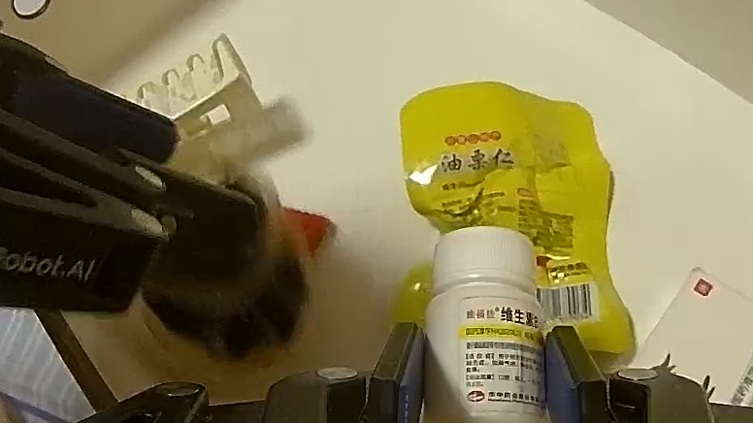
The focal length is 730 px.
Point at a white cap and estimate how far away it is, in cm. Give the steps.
Position in the image: (477, 253)
Opposite edges: (433, 260), (534, 258)
Size in the image = sqrt((534 - 433)^2 + (260 - 258)^2) = 101 px
Actual size ≈ 2.1 cm
Distance from the camera = focal length * actual size / size in the image = 730 * 2.1 / 101 = 15.2 cm
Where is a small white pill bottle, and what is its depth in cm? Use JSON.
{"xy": [483, 314], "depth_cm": 13.8}
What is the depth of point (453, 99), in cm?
27.3
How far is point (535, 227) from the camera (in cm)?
25.5
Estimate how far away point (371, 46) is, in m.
0.328
